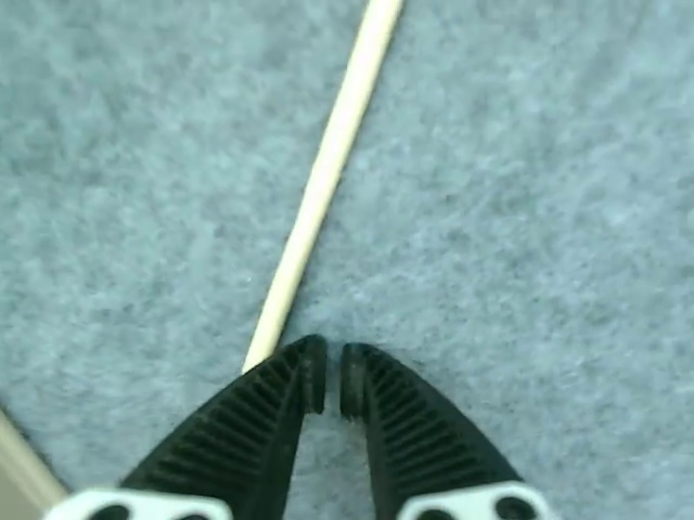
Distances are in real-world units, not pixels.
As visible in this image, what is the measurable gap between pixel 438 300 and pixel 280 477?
5.4 cm

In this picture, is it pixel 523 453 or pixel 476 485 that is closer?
pixel 476 485

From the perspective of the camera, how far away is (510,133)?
107mm

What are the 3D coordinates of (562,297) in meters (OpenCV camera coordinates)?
(0.048, 0.009, 0.119)

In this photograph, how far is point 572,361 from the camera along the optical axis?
4.93 inches

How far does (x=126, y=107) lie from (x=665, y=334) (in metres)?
0.139

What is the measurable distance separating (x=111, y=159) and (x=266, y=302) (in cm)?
4.9

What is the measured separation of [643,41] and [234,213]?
0.314ft

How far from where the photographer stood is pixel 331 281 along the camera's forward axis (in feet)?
0.401

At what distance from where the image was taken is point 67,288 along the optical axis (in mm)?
128

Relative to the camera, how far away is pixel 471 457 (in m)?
0.088

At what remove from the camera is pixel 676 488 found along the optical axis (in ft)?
0.451

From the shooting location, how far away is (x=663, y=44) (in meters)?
0.099

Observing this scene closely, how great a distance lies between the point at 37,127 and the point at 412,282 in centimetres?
9.5

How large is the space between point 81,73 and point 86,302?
5.7 cm

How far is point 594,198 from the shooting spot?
111mm

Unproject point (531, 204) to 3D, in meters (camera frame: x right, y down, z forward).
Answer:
(0.038, -0.013, 0.112)

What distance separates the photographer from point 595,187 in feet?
0.360

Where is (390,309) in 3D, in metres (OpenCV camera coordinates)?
(0.007, 0.012, 0.124)

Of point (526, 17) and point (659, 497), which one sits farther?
point (659, 497)
